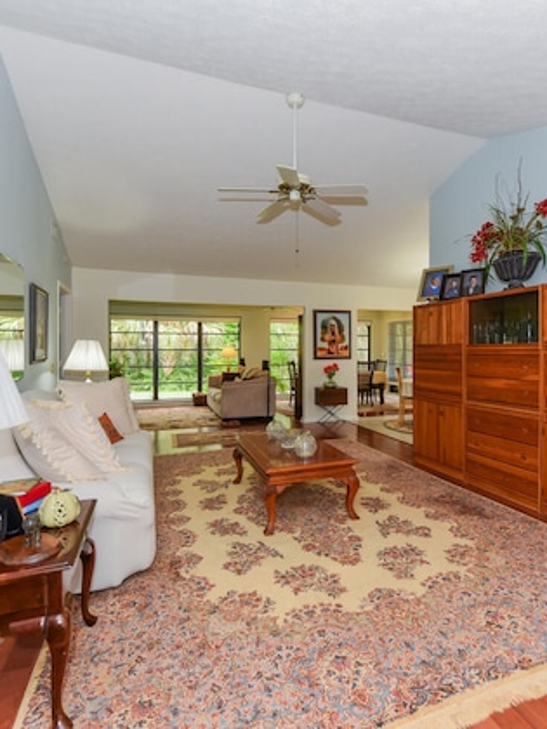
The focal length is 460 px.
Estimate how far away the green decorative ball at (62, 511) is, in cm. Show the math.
Endpoints: (38, 509), (81, 509)
Real size ≈ 16.5 cm
Apparent size = 81 - 38 = 43 px
Depth = focal length · real size / apparent size = 460 · 16.5 / 43 = 176.5 cm
